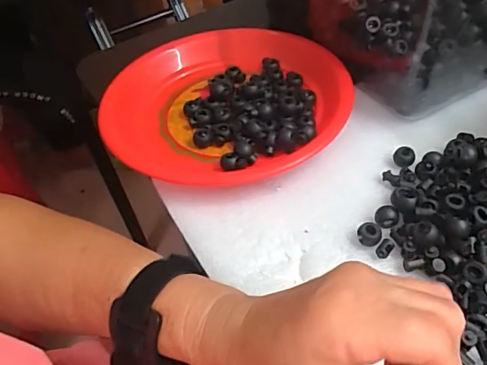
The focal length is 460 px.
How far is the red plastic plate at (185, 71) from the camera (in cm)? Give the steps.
Endpoints: (98, 106), (352, 106)
Real size ~ 24.1 cm
Apparent size = 352 - 98 = 254 px
Depth = focal length * real size / apparent size = 460 * 24.1 / 254 = 43.6 cm
